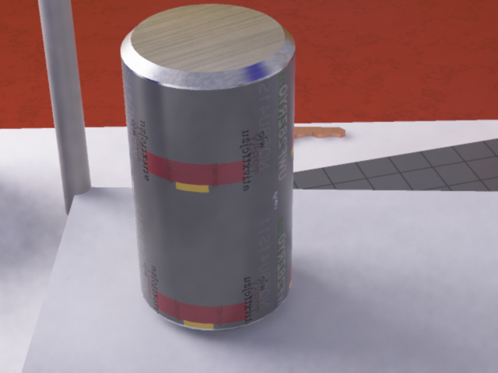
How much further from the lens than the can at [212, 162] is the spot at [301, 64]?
Estimated 176.8 cm.
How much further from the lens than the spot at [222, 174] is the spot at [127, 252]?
Estimated 9.4 cm.
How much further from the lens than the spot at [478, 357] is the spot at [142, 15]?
Estimated 193.3 cm.
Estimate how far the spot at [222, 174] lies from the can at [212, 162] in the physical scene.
Straight line: 0.7 cm.
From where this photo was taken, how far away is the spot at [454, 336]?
Looks like 43.7 cm.
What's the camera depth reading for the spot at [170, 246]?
Somewhere near 41.7 cm.
